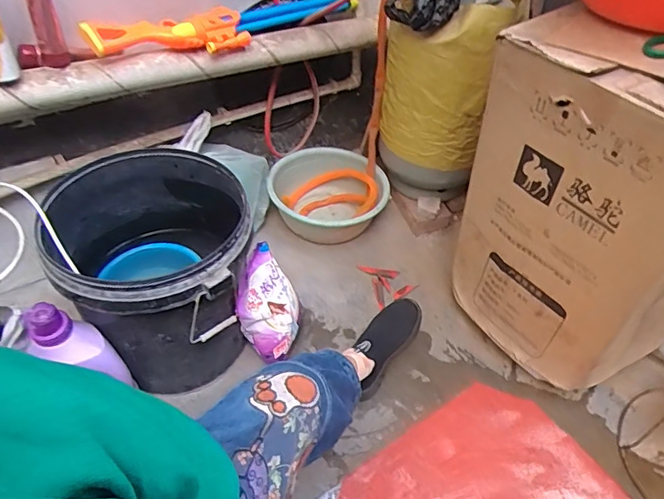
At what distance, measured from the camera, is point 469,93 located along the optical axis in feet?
3.85

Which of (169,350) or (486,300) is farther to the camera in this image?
(486,300)

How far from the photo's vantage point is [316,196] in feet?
5.01

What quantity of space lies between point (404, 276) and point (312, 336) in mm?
314

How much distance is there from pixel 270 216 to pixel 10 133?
24.71 inches

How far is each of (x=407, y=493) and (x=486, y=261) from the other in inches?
19.65

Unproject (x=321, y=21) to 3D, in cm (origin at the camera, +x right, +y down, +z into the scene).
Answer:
(-2.7, -57.4, 125.5)

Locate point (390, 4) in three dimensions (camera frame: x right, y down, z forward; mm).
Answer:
(129, -540, 1099)

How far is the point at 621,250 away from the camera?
0.80m

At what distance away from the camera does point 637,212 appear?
2.441ft

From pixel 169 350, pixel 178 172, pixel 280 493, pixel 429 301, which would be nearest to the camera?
pixel 280 493

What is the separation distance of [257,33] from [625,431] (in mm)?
1185

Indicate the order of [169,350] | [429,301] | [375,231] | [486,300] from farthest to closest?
[375,231] > [429,301] > [486,300] > [169,350]

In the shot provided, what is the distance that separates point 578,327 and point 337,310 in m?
0.55

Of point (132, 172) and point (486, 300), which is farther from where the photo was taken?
point (486, 300)

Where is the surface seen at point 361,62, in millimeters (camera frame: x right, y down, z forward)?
(84, -534, 1424)

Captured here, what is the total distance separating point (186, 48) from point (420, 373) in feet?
2.85

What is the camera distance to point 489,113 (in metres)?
0.92

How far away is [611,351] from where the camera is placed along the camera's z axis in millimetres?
960

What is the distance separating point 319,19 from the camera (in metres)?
1.25

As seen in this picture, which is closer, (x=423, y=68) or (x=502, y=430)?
(x=502, y=430)

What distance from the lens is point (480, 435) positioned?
3.429ft

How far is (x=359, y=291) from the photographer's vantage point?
1.32 metres
